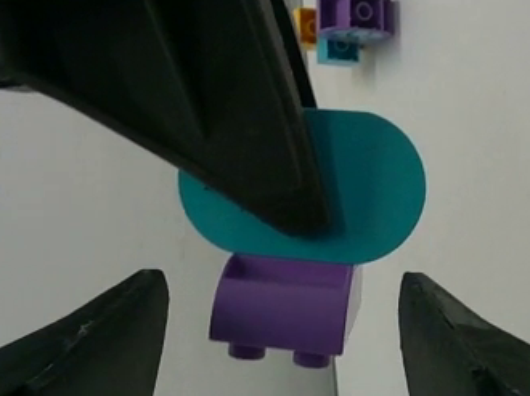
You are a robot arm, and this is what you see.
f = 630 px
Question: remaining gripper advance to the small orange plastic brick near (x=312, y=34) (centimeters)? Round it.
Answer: The small orange plastic brick near (x=312, y=34): 37 centimetres.

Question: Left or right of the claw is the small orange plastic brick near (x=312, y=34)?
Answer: right

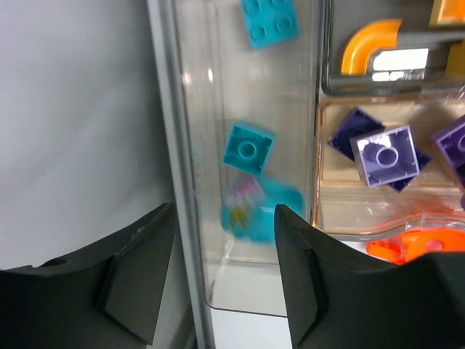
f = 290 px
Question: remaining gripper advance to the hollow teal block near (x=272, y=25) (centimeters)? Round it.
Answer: The hollow teal block near (x=272, y=25): 11 centimetres.

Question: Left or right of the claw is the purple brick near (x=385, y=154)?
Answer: right

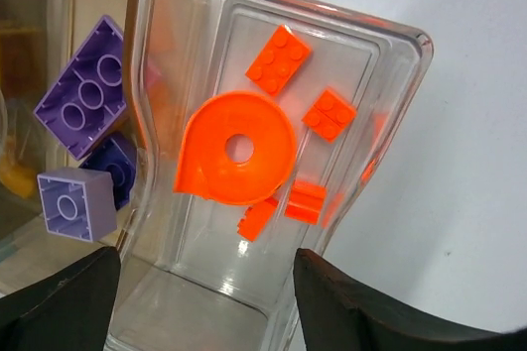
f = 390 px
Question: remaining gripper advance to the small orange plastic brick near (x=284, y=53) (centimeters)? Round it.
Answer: The small orange plastic brick near (x=284, y=53): 7 centimetres.

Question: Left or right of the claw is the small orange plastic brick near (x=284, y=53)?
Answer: right

